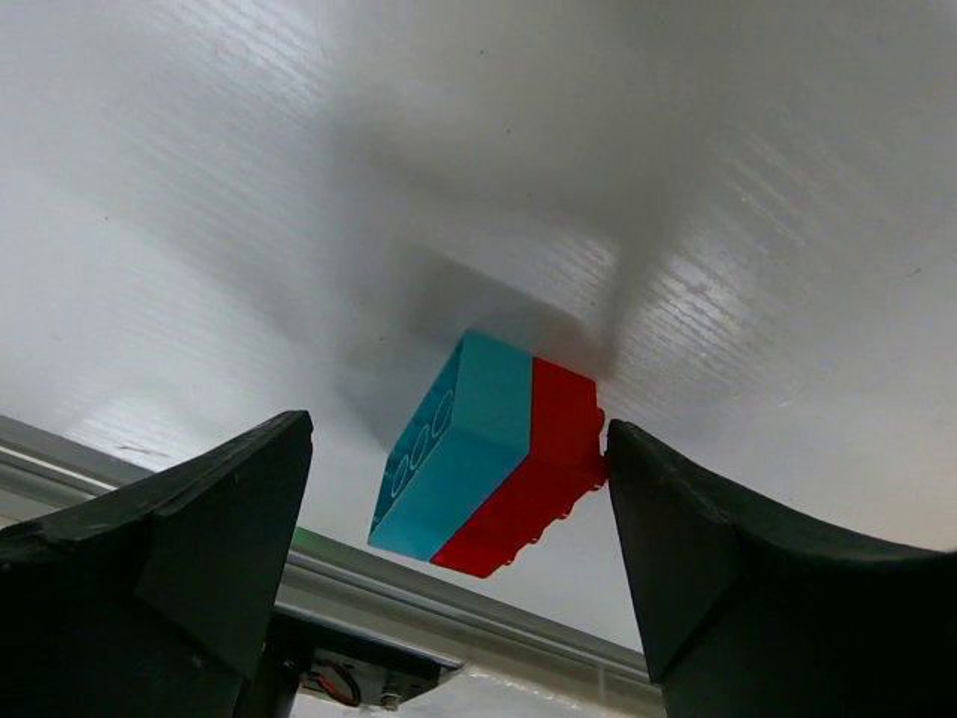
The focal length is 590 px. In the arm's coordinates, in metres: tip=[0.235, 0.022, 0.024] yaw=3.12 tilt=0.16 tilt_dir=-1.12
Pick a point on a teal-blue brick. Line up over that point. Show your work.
Teal-blue brick: pixel (467, 437)
Spot straight below the gripper: (454, 430)
Gap right in the picture: about 0.005 m
Gap up in the picture: about 0.013 m
Picture right, in the arm's axes = (cos(yaw), sin(yaw)) = (cos(3.12), sin(3.12)) = (-1.000, 0.022)
Picture up, in the arm's axes = (-sin(yaw), cos(yaw)) = (-0.022, -1.000)
Move = gap right * picture right + gap up * picture up = 0.005 * (-1.000, 0.022) + 0.013 * (-0.022, -1.000) = (-0.005, -0.013) m
Target = tip + move = (0.235, 0.022) + (-0.005, -0.013) = (0.230, 0.009) m
Distance to move = sqrt((-0.005)^2 + (-0.013)^2) = 0.014 m
Lined up before moving (within 0.02 m)? 0.014 < 0.02, so yes
